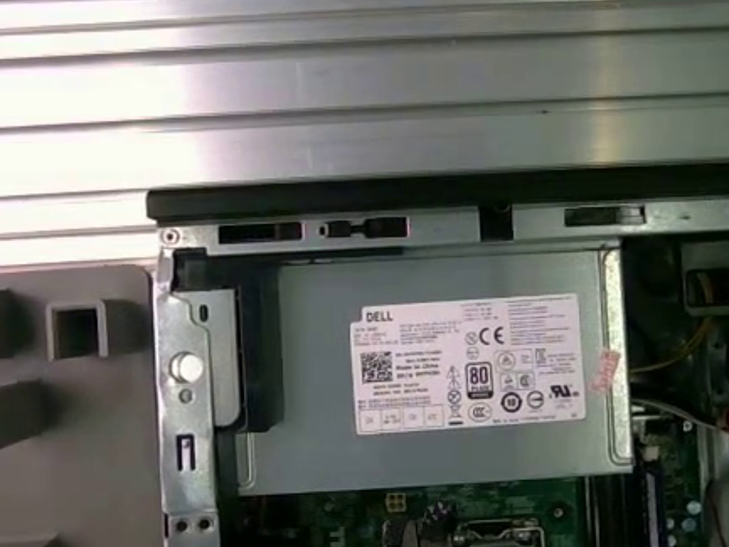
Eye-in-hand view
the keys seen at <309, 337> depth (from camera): Keys not visible
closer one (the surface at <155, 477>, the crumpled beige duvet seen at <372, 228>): Can't see any crumpled beige duvet
Euclidean the surface at <468, 418>–the surface at <214, 381>: 8.4cm
